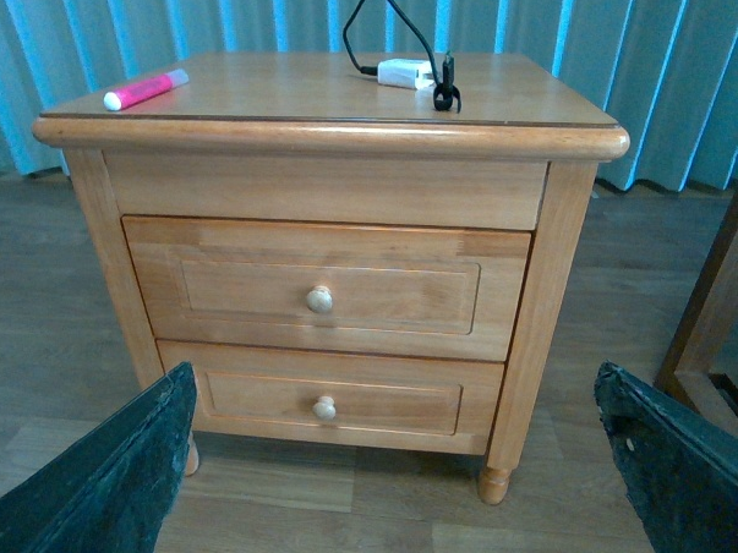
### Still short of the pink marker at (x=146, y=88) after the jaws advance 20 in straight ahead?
no

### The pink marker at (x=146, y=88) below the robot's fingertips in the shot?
no

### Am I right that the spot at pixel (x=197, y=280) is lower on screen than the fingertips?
no

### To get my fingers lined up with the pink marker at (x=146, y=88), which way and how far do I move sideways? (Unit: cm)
19 cm left

